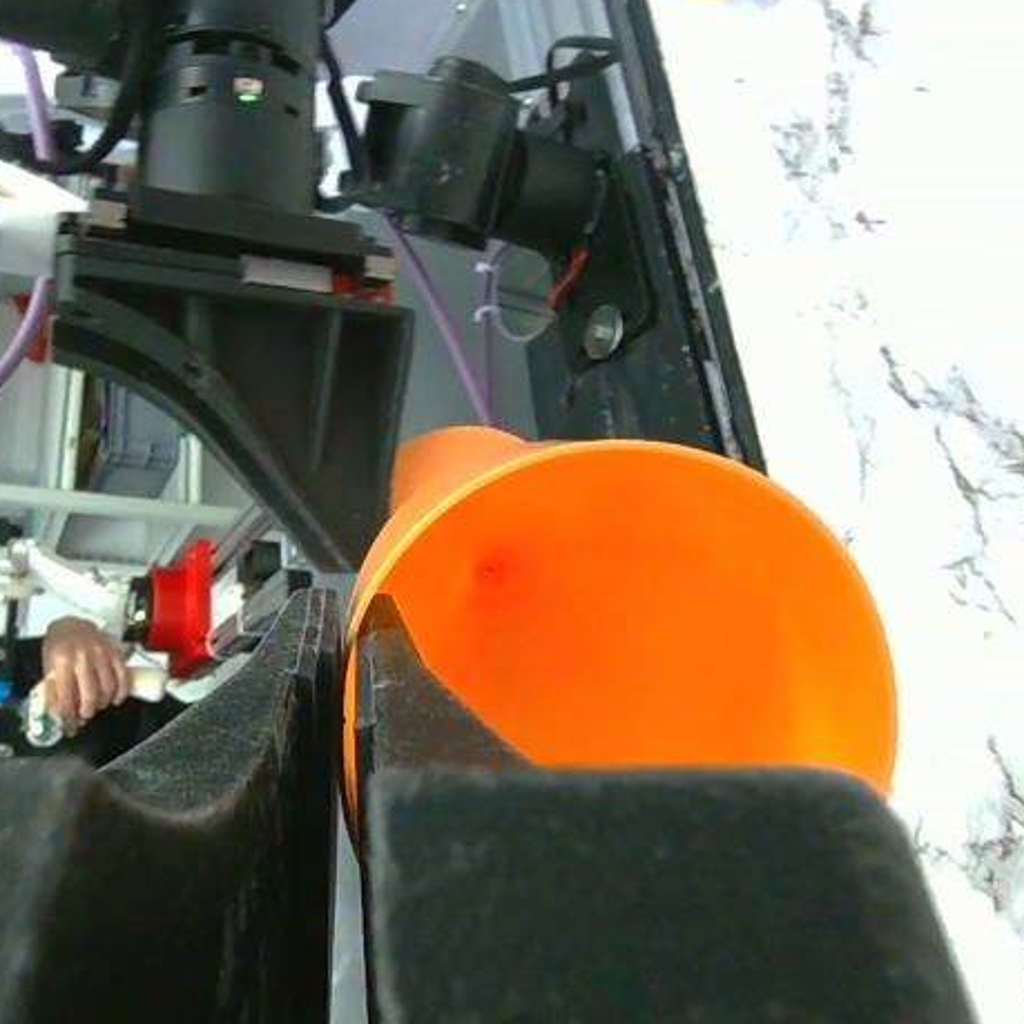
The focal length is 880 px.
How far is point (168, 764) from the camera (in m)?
0.075
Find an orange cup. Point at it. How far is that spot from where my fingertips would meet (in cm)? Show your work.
Where the fingertips would meet: at (349, 609), depth ≈ 14.9 cm
Orange cup: at (628, 601), depth ≈ 18.0 cm
Ahead = object depth - fingertip depth = 18.0 - 14.9 = 3.1 cm
Right of the fingertips ≈ 5.6 cm
Down from the fingertips ≈ 0.2 cm
Distance = sqrt(ahead^2 + right^2 + down^2) = sqrt(3.1^2 + 5.6^2 + 0.2^2) = 6.4 cm
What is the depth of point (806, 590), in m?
0.151
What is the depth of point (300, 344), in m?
0.251
